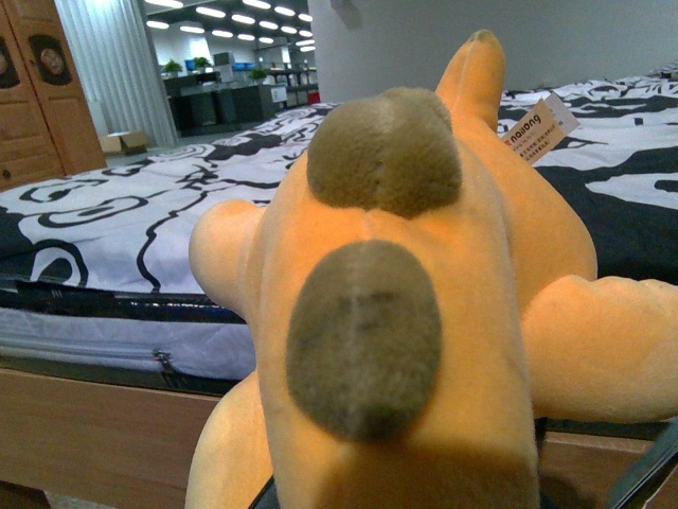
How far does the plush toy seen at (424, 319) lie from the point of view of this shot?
about 5.0 centimetres

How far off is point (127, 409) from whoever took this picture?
about 36.7 centimetres

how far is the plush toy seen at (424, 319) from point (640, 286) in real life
about 10.4 centimetres

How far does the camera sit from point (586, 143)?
about 48.6 centimetres

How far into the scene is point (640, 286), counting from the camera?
about 12.0 centimetres

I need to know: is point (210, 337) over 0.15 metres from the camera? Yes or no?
yes

